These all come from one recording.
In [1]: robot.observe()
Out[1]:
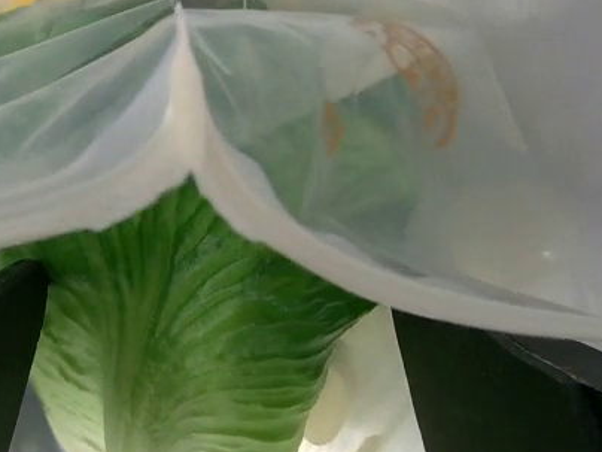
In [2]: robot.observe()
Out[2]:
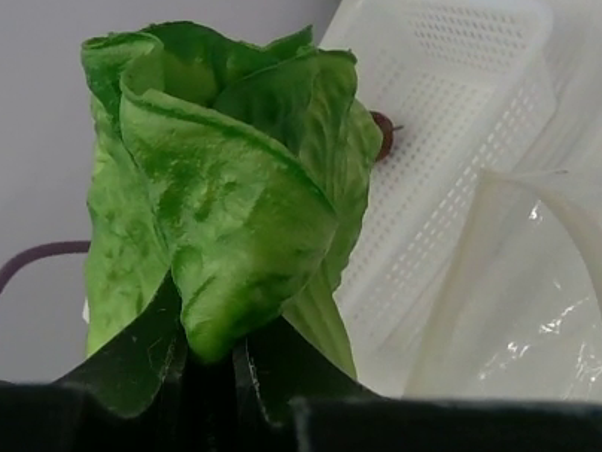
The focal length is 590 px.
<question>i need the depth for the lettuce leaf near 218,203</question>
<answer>89 millimeters</answer>
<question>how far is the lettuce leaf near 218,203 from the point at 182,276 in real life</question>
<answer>13 millimeters</answer>
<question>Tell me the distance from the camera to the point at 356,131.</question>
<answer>134 millimeters</answer>
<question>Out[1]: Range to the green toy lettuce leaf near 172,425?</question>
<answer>129 millimeters</answer>
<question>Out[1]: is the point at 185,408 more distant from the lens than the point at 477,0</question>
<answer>nope</answer>
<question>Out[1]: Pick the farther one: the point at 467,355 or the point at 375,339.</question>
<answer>the point at 375,339</answer>
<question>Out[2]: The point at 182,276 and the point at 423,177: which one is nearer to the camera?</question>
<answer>the point at 182,276</answer>
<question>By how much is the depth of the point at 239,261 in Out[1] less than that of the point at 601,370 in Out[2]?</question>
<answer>303 millimeters</answer>
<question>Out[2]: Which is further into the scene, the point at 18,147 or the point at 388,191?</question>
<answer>the point at 18,147</answer>
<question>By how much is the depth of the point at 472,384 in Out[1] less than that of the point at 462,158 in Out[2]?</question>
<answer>336 millimeters</answer>
